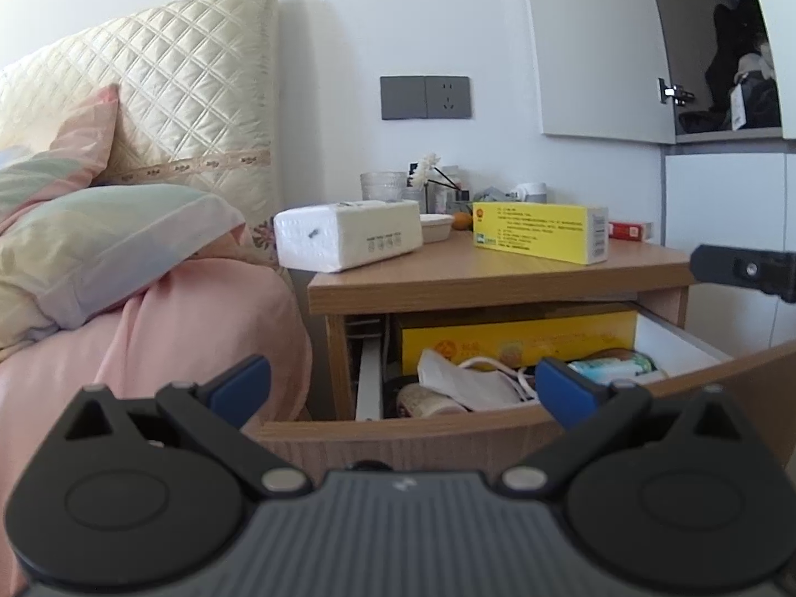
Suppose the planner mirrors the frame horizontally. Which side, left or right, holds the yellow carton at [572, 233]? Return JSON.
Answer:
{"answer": "left"}
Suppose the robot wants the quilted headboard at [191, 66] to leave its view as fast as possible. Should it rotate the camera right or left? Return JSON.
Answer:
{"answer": "right"}
